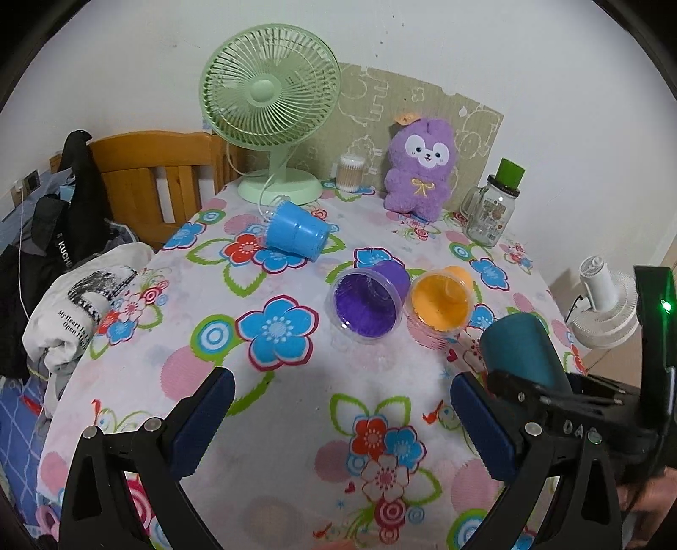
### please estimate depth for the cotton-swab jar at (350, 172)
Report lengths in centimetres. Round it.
51 cm

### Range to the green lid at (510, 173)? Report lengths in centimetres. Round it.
38 cm

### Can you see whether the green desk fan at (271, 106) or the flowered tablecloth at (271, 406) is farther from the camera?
The green desk fan

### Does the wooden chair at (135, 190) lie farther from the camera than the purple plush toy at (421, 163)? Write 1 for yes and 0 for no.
1

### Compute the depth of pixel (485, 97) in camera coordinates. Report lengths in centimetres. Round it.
38 cm

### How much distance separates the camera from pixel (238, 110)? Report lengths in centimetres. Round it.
29 cm

